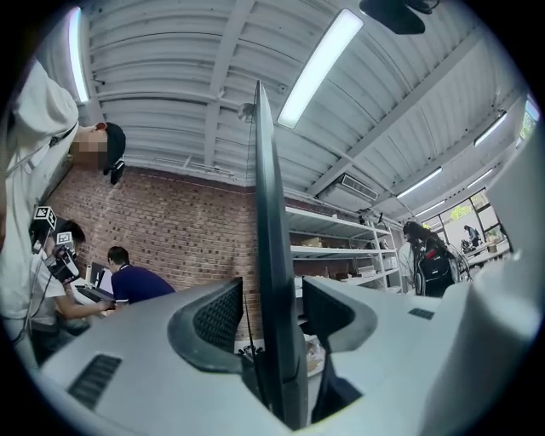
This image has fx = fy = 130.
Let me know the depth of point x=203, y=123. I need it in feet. 4.5 ft
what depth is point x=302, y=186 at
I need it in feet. 8.5 ft
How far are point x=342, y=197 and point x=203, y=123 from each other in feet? 8.7 ft
